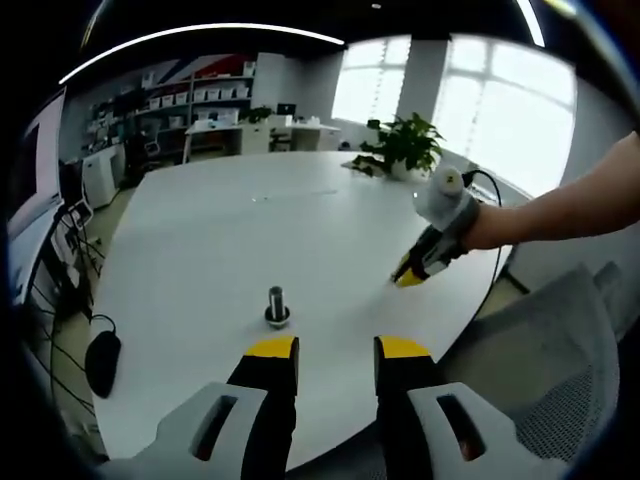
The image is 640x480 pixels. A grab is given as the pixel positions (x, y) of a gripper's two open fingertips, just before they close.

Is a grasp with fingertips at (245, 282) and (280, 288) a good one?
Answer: No

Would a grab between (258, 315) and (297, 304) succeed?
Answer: Yes

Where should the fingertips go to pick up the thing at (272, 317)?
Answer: [[262, 307], [291, 306]]

